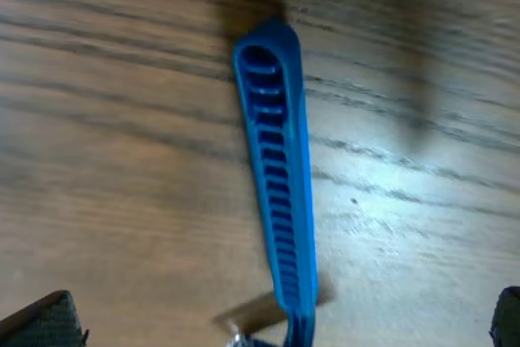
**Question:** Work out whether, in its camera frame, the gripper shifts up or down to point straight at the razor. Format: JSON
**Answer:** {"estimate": "up"}

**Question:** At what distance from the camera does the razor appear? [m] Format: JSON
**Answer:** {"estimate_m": 0.08}

